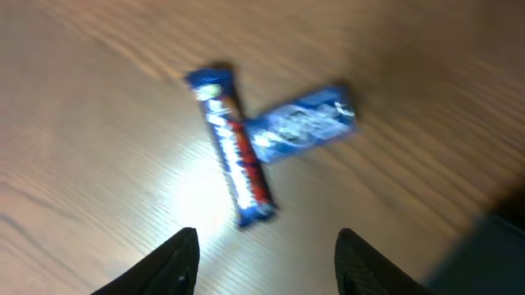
Need to align with the blue packet at pixel (x=314, y=119): what's my horizontal and vertical correction (mm)? Roughly is fine.
right by 38 millimeters, then up by 2 millimeters

The blue packet at pixel (x=314, y=119) is how far from the camera (mm)? Roughly is fine.
about 203 millimeters

